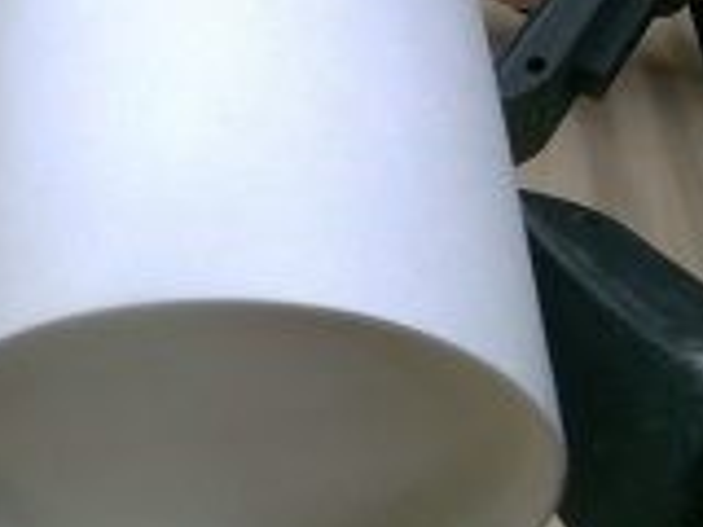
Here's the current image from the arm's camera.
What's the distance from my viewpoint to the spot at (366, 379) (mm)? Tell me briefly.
The spot at (366, 379) appears at a camera distance of 70mm.
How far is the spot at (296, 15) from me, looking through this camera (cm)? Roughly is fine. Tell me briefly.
The spot at (296, 15) is at a depth of 7cm.
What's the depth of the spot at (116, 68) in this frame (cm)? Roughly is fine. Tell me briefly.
The distance from the camera to the spot at (116, 68) is 7cm.
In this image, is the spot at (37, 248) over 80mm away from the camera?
Nope
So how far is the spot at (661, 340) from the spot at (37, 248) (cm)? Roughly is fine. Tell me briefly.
From the spot at (661, 340) to the spot at (37, 248) it is 5cm.
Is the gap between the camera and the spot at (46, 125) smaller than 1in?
Nope
